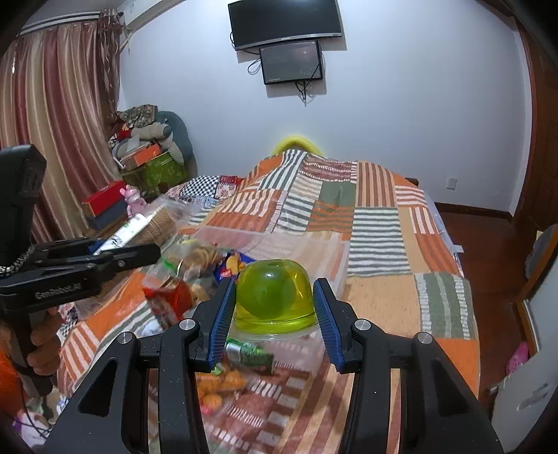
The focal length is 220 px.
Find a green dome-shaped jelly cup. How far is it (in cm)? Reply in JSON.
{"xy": [274, 290], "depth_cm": 10.1}
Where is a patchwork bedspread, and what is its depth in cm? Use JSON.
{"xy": [405, 284], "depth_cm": 27.6}
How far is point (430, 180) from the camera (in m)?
1.302
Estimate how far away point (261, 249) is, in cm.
33.2
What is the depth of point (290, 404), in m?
0.170
